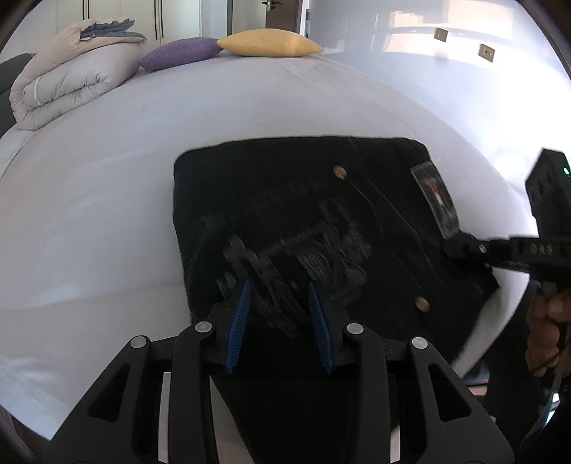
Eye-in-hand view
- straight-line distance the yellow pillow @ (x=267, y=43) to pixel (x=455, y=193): 0.895 meters.
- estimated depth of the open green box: Not visible.
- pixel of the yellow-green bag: Not in view.
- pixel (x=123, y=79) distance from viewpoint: 0.568 meters.
